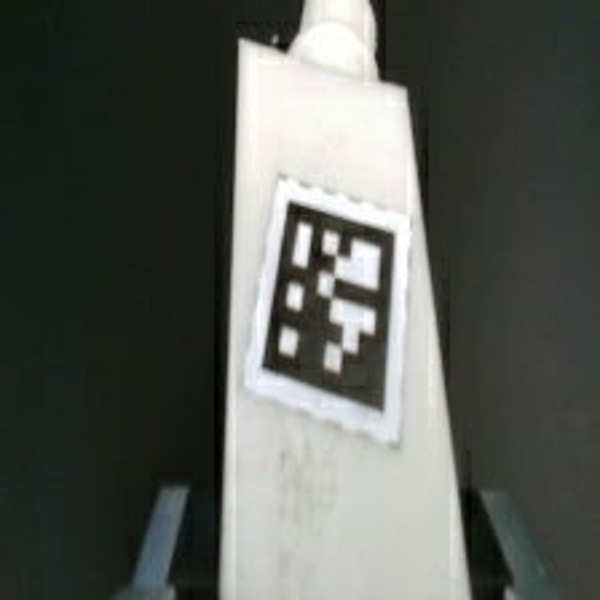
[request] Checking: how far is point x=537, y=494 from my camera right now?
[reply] 109 millimetres.
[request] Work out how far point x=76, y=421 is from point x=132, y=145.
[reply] 56 millimetres.
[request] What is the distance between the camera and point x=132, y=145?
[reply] 145 millimetres.
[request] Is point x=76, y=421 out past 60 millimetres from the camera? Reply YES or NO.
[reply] YES.
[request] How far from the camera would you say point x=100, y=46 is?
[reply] 159 millimetres.
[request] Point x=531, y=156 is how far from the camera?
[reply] 139 millimetres.
